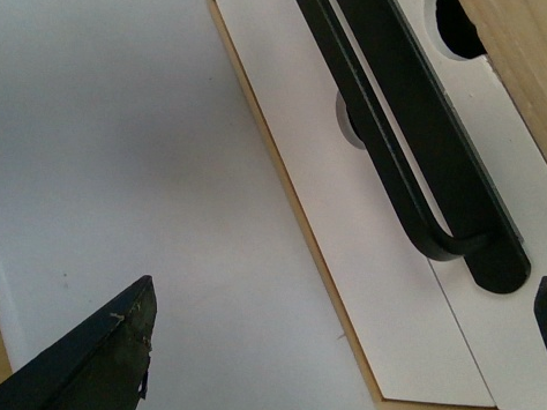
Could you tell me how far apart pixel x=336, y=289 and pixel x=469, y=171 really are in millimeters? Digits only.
157
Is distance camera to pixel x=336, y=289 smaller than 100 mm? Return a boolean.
False
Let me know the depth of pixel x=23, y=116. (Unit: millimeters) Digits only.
301
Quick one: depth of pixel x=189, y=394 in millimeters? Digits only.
279
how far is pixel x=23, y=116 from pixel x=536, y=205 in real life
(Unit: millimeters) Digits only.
297
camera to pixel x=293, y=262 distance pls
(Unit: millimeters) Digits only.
328
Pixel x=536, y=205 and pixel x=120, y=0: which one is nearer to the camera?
pixel x=536, y=205
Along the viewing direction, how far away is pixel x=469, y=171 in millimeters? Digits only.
181
